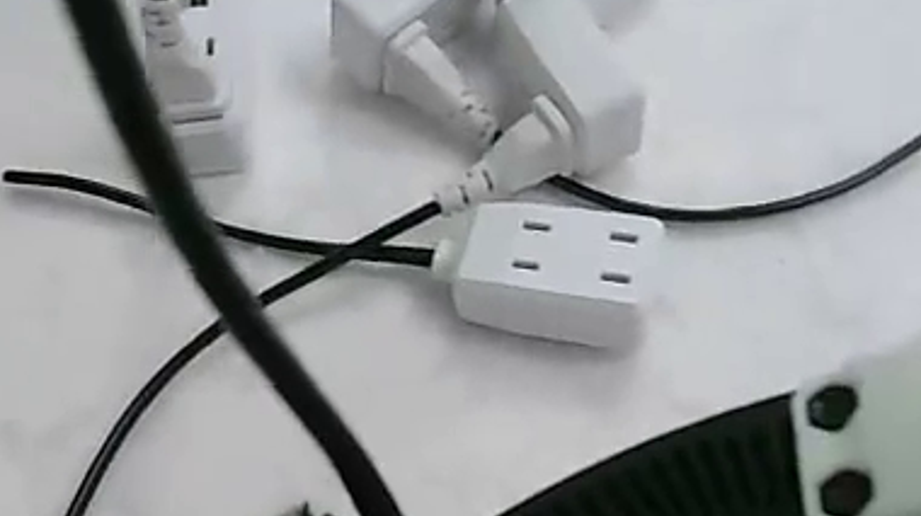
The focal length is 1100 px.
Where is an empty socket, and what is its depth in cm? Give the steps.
Location: (553, 267)
Endpoints: (435, 256), (656, 287)
Size in pixels = √((656 - 435)² + (287 - 256)²) = 223 px
Physical size ≈ 5.0 cm
Depth = focal length · physical size / size in pixels = 1100 · 5.0 / 223 = 24.7 cm
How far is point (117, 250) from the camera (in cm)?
27.1
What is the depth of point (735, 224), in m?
0.261
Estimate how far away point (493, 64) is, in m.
0.284
